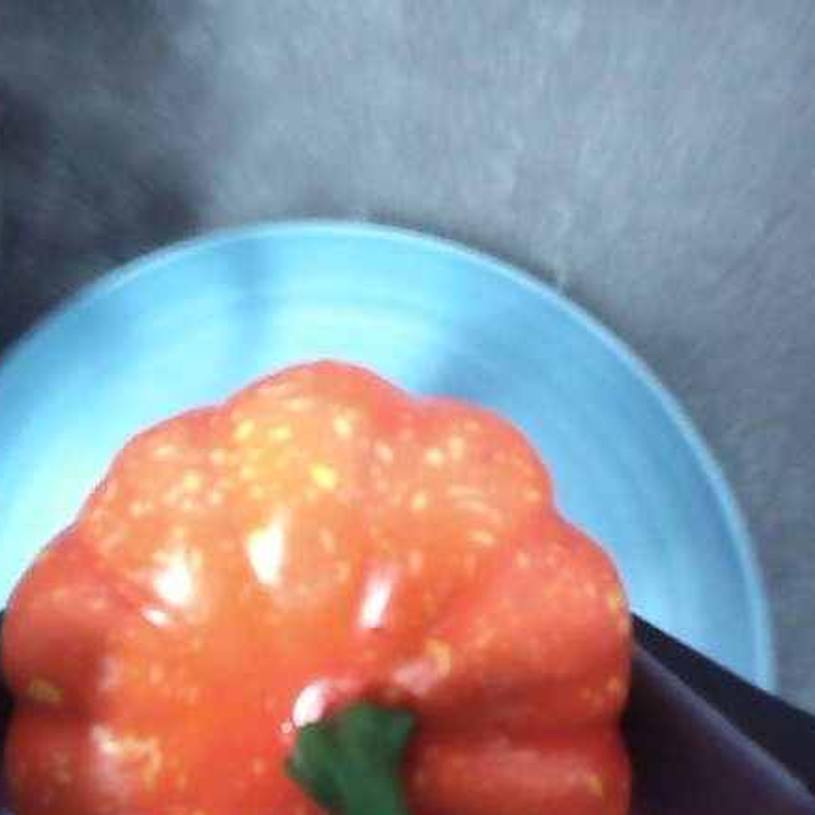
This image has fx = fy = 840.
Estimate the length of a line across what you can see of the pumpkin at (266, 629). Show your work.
True span: about 7.4 cm
Edges: (2, 629), (630, 629)
Apparent span = 630 - 2 = 628 px
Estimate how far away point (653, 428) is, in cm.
19.5
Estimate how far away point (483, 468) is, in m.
0.101
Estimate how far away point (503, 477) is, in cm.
10.1
